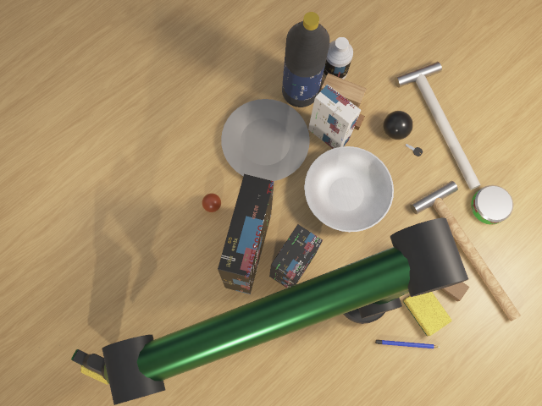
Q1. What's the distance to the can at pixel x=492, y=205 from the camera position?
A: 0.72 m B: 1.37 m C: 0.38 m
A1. B: 1.37 m

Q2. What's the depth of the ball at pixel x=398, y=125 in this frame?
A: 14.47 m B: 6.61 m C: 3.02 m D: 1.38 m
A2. D: 1.38 m

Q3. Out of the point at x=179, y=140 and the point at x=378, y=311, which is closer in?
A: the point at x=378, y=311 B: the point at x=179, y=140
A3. A: the point at x=378, y=311

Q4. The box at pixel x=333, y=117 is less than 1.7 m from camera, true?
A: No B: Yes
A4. B: Yes

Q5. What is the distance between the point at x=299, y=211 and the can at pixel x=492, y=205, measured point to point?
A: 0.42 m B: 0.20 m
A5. A: 0.42 m

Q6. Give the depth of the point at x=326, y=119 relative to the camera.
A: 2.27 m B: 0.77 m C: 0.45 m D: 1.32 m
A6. D: 1.32 m

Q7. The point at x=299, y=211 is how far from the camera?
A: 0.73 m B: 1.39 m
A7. B: 1.39 m

